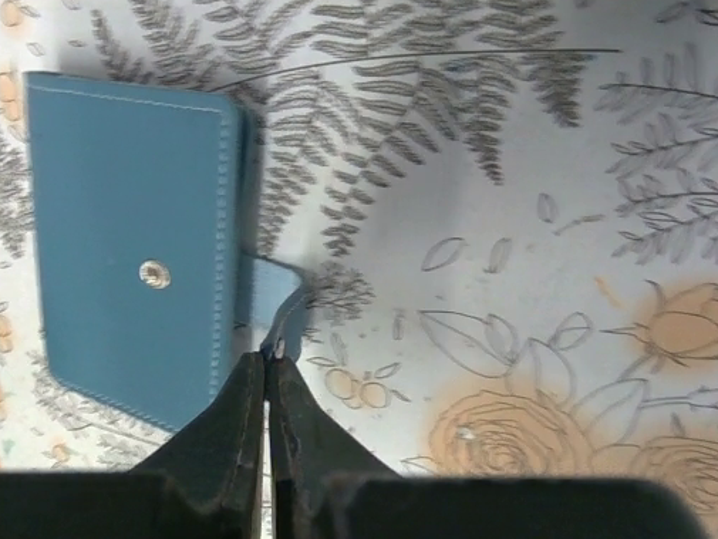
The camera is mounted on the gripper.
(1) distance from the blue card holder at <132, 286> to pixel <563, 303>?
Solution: Approximately 116 mm.
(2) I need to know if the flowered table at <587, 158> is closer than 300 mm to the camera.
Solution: yes
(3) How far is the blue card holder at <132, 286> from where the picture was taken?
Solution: The depth is 175 mm.
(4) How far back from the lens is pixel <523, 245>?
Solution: That's 149 mm.
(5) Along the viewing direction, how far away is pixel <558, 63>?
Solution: Estimated at 137 mm.
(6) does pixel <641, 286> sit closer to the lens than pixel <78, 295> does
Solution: yes
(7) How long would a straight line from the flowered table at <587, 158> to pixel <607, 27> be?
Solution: It comes to 26 mm.
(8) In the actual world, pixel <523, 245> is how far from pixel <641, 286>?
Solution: Looks like 26 mm.
